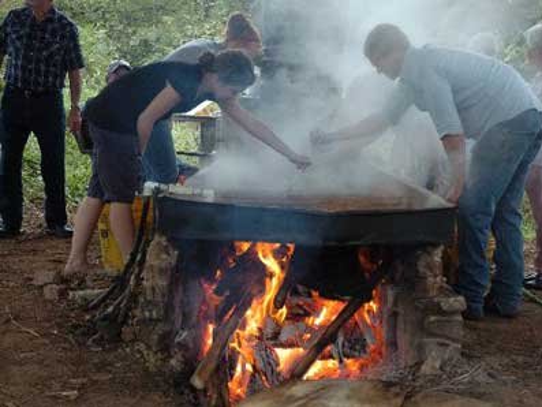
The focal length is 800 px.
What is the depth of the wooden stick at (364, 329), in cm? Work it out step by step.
Edge pixels: (359, 310), (371, 344)
Real span ≈ 21.1 cm
Span in pixels = sqrt((371 - 359)^2 + (344 - 310)^2) = 36 px
Depth = focal length * real span / span in pixels = 800 * 21.1 / 36 = 468.9 cm
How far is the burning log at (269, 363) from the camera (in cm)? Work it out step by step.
Edge pixels: (262, 340), (268, 385)
Real span ≈ 24.4 cm
Span in pixels = sqrt((268 - 262)^2 + (385 - 340)^2) = 45 px
Depth = focal length * real span / span in pixels = 800 * 24.4 / 45 = 433.8 cm
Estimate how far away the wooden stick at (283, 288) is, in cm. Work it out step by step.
Edge pixels: (292, 270), (274, 308)
Real span ≈ 22.8 cm
Span in pixels = sqrt((292 - 274)^2 + (308 - 270)^2) = 42 px
Depth = focal length * real span / span in pixels = 800 * 22.8 / 42 = 434.3 cm
